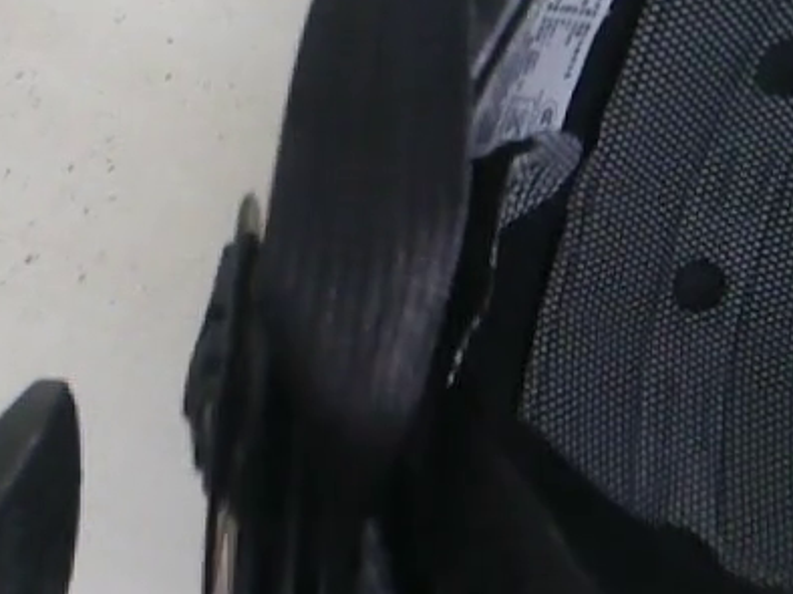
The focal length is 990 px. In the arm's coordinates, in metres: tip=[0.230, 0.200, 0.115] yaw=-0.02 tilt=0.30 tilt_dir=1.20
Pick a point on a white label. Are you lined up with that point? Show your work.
White label: pixel (534, 81)
Going straight down, the gripper lands at: (264, 449)
Offset right in the image ≈ 0.067 m
Offset up in the image ≈ 0.048 m
Image right, in the arm's axes = (cos(yaw), sin(yaw)) = (cos(-0.02), sin(-0.02)) = (1.000, -0.020)
Image up, in the arm's axes = (-sin(yaw), cos(yaw)) = (0.020, 1.000)
Move = offset right × image right + offset up × image up = 0.067 × (1.000, -0.020) + 0.048 × (0.020, 1.000) = (0.068, 0.047) m
New position = tip + move = (0.230, 0.200) + (0.068, 0.047) = (0.298, 0.247) m
Distance to move = √(0.068² + 0.047²) = 0.083 m
Lined up (within 0.02 m)? 0.083 ≥ 0.02, so no
